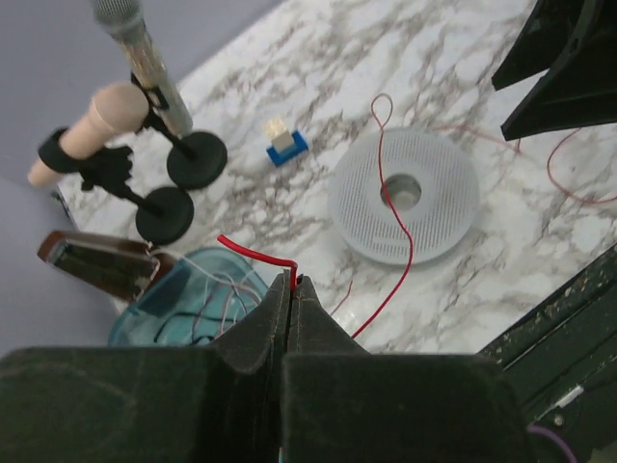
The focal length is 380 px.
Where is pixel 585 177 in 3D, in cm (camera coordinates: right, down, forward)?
(38.4, -8.3, 52.2)

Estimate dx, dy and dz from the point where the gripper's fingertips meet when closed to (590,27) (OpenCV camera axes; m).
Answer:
(0.177, -0.146, 0.080)

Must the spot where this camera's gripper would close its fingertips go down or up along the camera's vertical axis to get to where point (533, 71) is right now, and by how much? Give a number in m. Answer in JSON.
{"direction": "up", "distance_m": 0.171}

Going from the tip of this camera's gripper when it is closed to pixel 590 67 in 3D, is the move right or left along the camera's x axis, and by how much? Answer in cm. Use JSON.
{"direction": "right", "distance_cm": 19.1}

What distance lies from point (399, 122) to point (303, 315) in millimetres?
572

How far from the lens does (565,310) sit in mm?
496

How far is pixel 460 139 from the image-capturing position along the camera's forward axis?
1.904ft

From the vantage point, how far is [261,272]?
0.596 m

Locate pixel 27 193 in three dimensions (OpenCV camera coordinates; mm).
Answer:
(-545, -82, 717)

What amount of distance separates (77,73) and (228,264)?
1.403ft

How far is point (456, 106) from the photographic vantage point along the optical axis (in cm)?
59.7

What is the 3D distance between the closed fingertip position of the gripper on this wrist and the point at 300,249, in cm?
44.4

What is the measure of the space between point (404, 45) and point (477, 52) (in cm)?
12.1

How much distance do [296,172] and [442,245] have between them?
0.272m

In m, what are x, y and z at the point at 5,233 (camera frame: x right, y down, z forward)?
(-0.482, -0.003, 0.588)

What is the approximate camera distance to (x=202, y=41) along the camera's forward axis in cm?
72.3

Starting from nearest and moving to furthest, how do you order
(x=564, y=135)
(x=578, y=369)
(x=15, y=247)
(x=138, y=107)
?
(x=138, y=107), (x=578, y=369), (x=564, y=135), (x=15, y=247)

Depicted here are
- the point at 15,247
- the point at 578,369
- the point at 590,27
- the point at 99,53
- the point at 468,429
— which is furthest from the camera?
the point at 99,53

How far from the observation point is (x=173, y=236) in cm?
64.0

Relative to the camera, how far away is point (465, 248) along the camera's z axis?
535 millimetres

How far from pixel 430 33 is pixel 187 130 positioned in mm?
444

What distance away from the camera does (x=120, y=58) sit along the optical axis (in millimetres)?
656

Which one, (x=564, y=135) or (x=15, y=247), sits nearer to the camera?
(x=564, y=135)

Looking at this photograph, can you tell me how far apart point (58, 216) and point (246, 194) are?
15.97 inches

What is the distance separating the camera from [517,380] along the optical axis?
0.476 meters

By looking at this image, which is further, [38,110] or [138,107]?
[38,110]

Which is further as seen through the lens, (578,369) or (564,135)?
(564,135)
